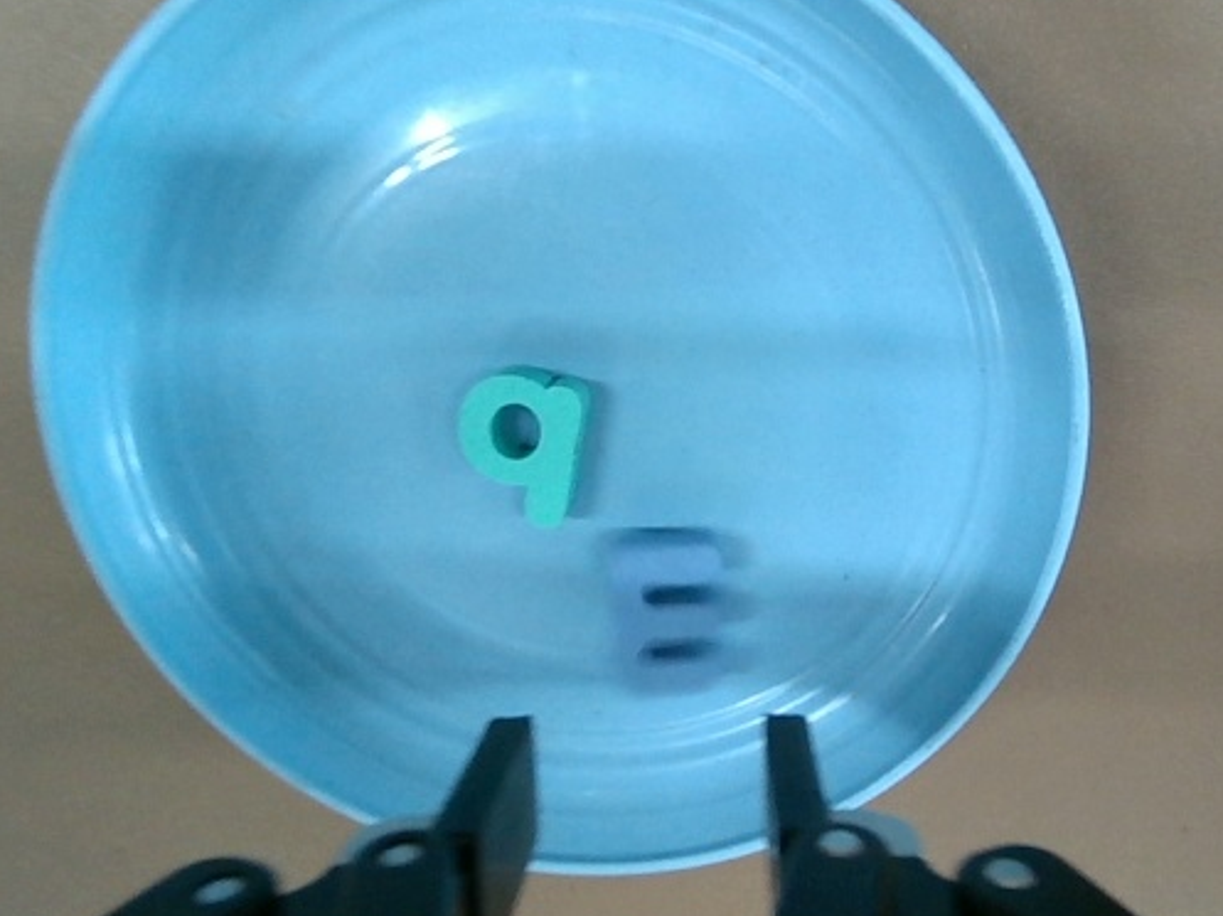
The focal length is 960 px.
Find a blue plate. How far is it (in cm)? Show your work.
Pixel: (212, 178)
Edges: (43, 222), (1077, 505)
Apparent span = √((1077 - 43)² + (505 - 222)²) = 1072 px
Physical span ≈ 19.5 cm
Distance = focal length × physical span / apparent span = 960 × 19.5 / 1072 = 17.5 cm
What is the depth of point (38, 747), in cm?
23.9
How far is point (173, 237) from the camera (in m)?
0.18
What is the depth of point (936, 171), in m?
0.17
